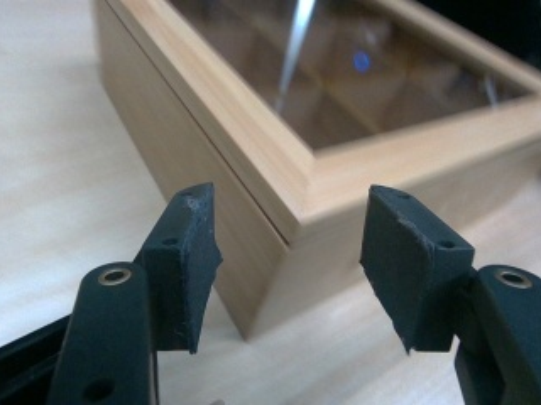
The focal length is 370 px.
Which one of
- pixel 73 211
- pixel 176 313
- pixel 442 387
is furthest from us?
pixel 73 211

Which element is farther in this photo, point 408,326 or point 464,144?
point 464,144

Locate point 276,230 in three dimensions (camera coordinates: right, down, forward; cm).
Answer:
(0.2, 0.9, 11.8)

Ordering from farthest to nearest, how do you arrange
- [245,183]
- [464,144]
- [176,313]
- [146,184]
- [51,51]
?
1. [51,51]
2. [146,184]
3. [464,144]
4. [245,183]
5. [176,313]

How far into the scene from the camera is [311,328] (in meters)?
0.179

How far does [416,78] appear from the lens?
9.31 inches

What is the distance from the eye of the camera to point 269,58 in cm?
22.8

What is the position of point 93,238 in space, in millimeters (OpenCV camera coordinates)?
(-92, 19, 186)

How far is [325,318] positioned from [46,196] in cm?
16.4

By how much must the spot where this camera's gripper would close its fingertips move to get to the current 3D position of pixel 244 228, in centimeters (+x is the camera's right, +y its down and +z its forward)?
(-1.5, 0.2, 2.3)

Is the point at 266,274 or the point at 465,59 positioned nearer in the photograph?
the point at 266,274

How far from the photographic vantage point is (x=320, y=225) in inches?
4.45

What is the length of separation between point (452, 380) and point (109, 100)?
0.278 metres

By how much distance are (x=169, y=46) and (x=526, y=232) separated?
0.266m

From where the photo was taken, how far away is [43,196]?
19.7 cm

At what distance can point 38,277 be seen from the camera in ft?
0.544

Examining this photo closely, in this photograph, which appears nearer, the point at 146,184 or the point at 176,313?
the point at 176,313

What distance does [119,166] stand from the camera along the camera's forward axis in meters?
0.225

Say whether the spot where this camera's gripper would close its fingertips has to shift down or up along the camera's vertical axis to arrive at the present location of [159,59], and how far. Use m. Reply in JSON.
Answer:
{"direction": "up", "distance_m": 0.070}

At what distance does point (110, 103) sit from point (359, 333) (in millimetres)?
228

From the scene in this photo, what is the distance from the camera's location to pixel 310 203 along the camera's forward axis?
112 mm

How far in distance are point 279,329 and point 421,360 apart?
0.233 feet

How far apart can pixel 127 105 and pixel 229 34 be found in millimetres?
77

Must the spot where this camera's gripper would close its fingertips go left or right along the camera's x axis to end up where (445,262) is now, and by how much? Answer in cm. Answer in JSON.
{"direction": "right", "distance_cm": 2.8}

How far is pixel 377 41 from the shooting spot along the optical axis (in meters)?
0.272

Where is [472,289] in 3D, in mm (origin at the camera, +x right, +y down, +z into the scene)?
(38, 17, 70)

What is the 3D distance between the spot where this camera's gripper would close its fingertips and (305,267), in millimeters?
29
